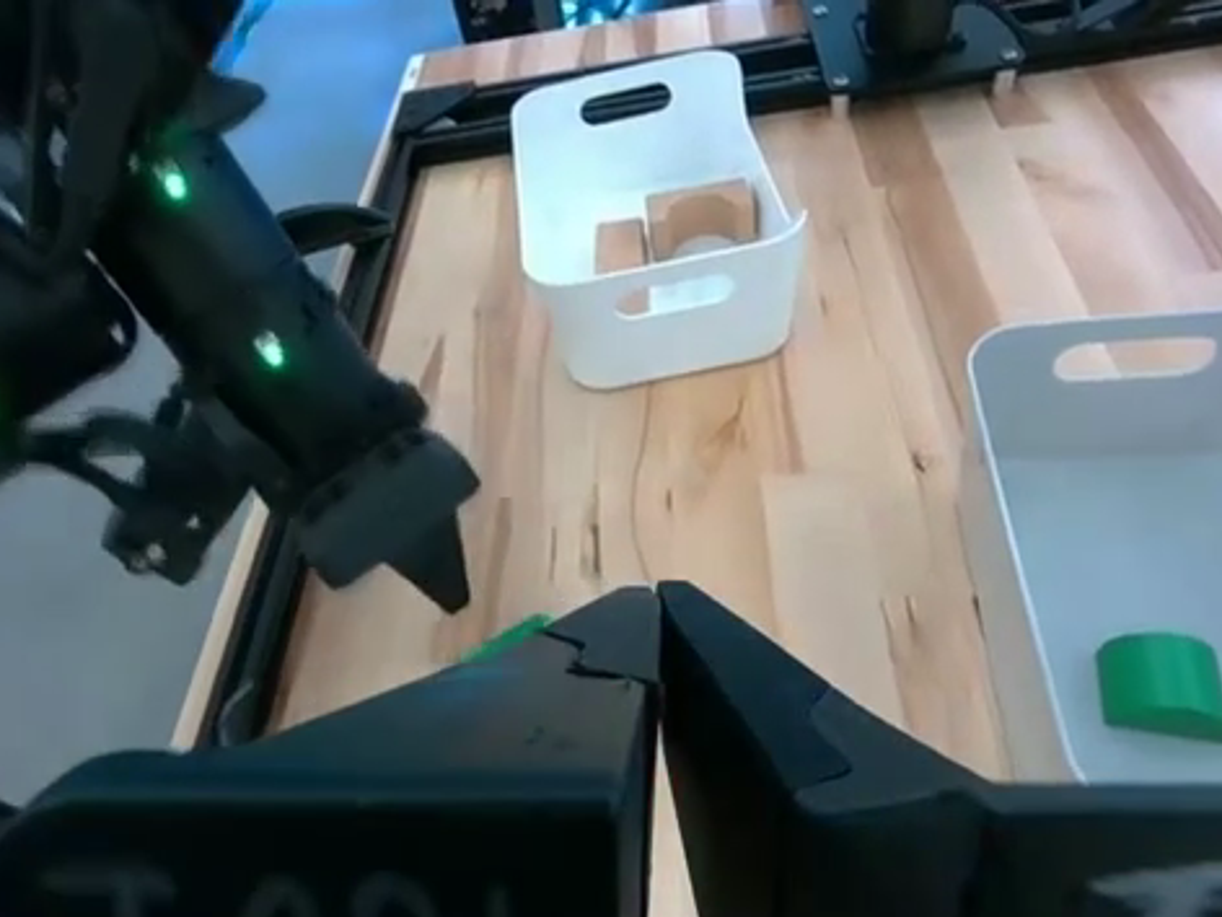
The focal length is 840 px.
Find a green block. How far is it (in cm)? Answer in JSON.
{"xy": [1161, 669], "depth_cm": 29.9}
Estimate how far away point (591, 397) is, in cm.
46.3
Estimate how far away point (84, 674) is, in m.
1.415
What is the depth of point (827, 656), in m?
0.348
